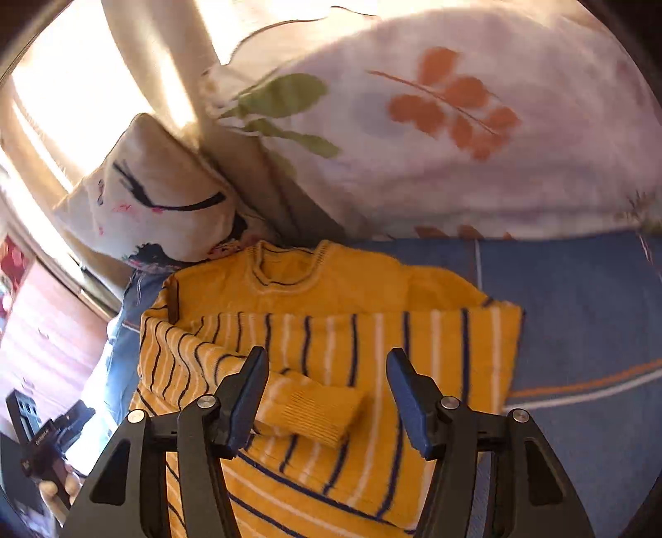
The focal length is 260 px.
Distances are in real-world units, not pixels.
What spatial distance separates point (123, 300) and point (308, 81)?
0.668m

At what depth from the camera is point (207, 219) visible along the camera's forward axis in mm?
265

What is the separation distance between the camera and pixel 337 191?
240 mm

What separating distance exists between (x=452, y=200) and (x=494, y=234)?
5.1 cm

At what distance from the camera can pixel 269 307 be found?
26.1 cm

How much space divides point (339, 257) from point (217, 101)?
19.0 cm

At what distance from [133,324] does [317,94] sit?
539 mm

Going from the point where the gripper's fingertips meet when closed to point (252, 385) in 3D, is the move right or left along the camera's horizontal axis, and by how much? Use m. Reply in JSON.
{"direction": "left", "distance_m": 0.029}

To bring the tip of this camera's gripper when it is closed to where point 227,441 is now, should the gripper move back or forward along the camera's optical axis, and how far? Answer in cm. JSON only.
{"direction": "back", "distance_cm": 6.9}

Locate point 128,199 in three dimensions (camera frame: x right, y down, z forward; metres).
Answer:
(-0.209, -0.090, 0.199)

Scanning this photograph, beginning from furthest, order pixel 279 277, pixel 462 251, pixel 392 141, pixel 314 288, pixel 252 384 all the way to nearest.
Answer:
pixel 279 277, pixel 314 288, pixel 462 251, pixel 392 141, pixel 252 384

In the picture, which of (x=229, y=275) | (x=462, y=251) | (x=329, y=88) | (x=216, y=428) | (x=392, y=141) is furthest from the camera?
(x=229, y=275)

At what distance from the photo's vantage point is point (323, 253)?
257 mm

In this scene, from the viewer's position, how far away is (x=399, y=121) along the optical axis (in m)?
0.145

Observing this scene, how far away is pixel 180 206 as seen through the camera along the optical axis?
230 millimetres

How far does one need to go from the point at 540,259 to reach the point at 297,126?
229 millimetres

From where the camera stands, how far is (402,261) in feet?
0.764

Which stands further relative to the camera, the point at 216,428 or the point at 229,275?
the point at 229,275

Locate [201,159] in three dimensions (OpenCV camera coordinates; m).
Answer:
(-0.125, -0.125, 0.213)

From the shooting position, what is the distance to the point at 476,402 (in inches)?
5.03

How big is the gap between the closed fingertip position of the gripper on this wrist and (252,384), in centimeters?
5.0

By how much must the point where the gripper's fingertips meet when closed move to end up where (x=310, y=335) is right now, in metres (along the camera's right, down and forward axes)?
(-0.014, 0.006, 0.080)

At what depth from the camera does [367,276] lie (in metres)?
0.216

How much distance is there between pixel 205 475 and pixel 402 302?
0.560 feet

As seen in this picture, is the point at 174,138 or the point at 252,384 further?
the point at 174,138

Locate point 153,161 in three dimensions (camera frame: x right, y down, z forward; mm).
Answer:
(-154, -109, 169)

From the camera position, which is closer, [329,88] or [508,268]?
[329,88]
